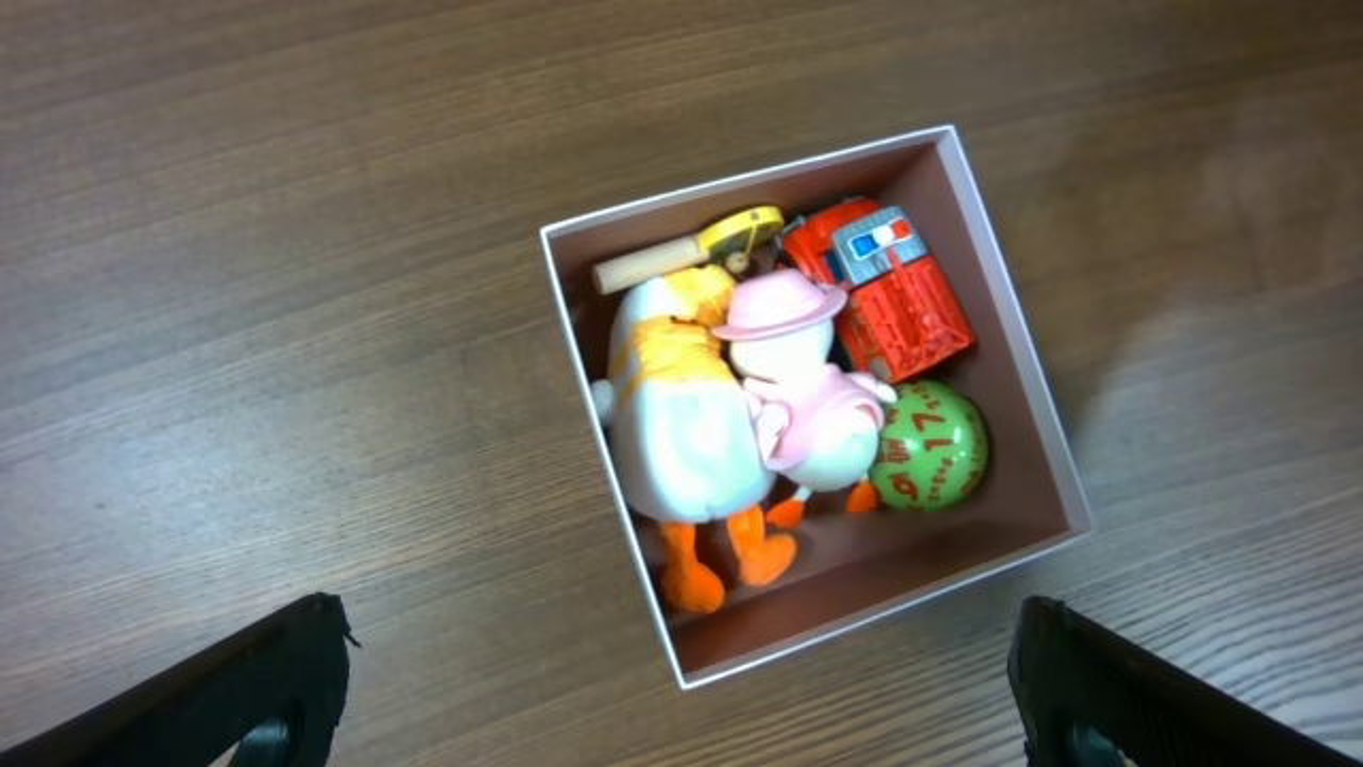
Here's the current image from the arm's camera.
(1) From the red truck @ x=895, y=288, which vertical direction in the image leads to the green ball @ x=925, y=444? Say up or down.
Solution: Down.
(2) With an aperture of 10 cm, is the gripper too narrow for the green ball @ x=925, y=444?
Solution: No.
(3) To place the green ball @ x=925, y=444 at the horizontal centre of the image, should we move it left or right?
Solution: Left.
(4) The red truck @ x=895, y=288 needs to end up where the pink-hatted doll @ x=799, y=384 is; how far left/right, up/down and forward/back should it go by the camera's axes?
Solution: 4.5 cm left, 4.4 cm down and 0.4 cm back.
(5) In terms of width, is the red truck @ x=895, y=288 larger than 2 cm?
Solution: Yes.
